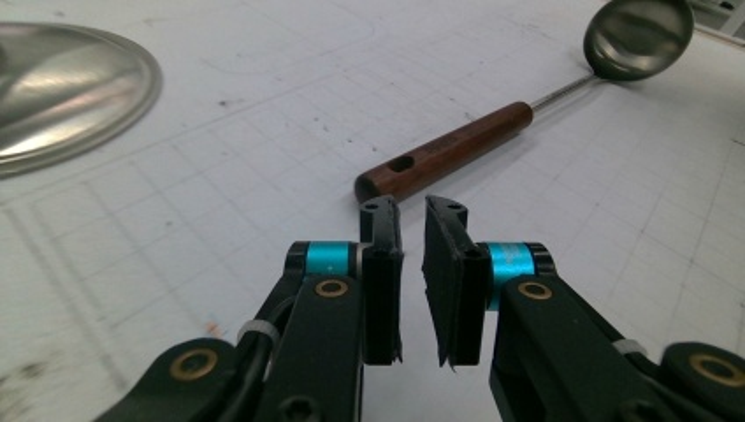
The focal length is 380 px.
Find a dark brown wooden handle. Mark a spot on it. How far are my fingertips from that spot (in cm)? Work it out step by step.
Where the fingertips would meet: at (405, 236), depth ≈ 11.4 cm
Dark brown wooden handle: at (401, 176), depth ≈ 17.2 cm
Ahead = object depth - fingertip depth = 17.2 - 11.4 = 5.8 cm
Right of the fingertips ≈ 0.3 cm
Down from the fingertips ≈ -2.3 cm
Distance = √(ahead² + right² + down²) = √(5.8² + 0.3² + (-2.3)²) = 6.2 cm
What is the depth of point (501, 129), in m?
0.21
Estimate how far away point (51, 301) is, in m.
0.13
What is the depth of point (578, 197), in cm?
20.1
